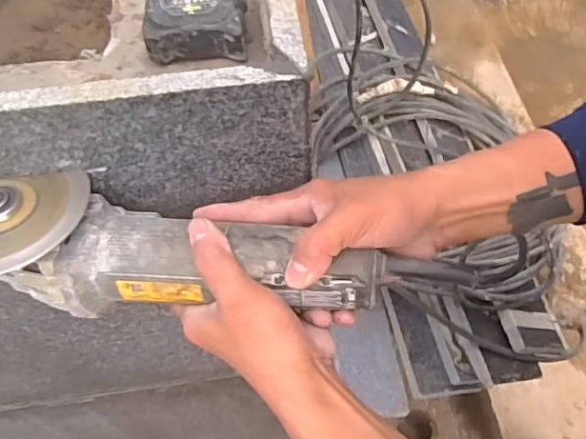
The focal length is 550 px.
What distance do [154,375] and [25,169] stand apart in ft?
1.34

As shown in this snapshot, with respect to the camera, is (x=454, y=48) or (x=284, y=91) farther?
(x=454, y=48)

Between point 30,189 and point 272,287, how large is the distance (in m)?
0.17

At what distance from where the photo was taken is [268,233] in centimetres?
35.1

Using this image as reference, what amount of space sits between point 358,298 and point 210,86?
0.516ft

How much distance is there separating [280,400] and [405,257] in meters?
0.12

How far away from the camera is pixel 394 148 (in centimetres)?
85.3

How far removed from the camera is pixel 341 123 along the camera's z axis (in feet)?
2.86

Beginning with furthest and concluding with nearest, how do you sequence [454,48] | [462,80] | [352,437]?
[454,48], [462,80], [352,437]

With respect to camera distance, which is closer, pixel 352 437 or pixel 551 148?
pixel 352 437

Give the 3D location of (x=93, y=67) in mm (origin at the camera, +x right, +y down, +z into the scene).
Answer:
(-172, -132, 495)

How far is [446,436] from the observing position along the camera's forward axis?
4.673 feet

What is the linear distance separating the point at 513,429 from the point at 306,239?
1172 mm

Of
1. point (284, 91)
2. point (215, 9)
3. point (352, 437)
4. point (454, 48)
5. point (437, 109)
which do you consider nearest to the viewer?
point (352, 437)

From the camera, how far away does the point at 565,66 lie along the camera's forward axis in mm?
2027

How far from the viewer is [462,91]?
1.00m

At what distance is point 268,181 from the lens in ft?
1.34

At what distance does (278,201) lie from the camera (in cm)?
37.1

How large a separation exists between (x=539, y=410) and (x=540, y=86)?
120.0 centimetres

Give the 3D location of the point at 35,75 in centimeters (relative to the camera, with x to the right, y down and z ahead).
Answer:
(-22.2, -12.4, 49.6)

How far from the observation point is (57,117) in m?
0.34

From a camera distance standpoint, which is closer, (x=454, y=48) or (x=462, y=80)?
(x=462, y=80)

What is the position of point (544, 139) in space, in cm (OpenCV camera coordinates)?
(16.2, -5.1, 35.0)
